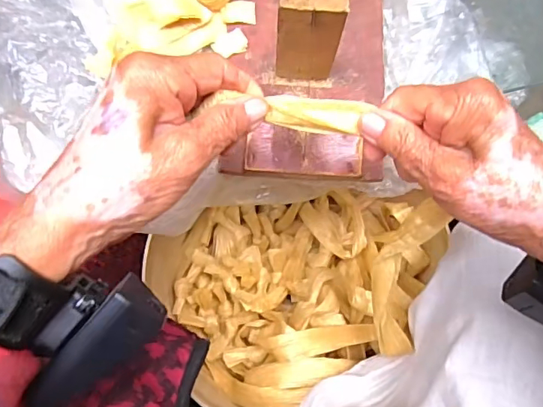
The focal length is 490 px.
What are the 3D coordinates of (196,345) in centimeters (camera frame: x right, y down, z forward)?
(-6.1, 11.7, 40.7)

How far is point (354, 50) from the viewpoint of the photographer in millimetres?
367

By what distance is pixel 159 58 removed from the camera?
8.90 inches

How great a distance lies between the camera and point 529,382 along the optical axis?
31.2 centimetres

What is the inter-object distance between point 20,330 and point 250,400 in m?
0.293

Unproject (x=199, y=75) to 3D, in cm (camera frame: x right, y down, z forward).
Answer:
(-3.4, -6.2, 23.8)

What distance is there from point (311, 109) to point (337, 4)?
0.199 ft

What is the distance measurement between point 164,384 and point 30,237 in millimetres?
213

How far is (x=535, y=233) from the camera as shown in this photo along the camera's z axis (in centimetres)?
22.3

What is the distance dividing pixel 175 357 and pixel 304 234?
22.0 cm

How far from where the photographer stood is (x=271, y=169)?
1.123 ft

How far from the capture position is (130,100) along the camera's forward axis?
219 millimetres

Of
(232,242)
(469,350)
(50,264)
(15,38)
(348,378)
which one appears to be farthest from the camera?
(232,242)

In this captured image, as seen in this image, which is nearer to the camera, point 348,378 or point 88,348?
point 88,348

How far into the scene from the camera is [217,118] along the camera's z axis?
9.54 inches

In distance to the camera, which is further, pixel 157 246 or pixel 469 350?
pixel 157 246

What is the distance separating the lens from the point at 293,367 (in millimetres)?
446

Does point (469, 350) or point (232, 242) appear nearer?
point (469, 350)

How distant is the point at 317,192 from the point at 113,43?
0.186m

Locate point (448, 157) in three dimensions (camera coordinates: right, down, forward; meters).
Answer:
(0.086, -0.022, 0.235)

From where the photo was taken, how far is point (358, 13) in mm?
374

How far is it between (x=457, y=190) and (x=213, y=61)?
135mm

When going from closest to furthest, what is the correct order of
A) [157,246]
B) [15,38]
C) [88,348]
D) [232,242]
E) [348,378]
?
[88,348] → [15,38] → [348,378] → [157,246] → [232,242]
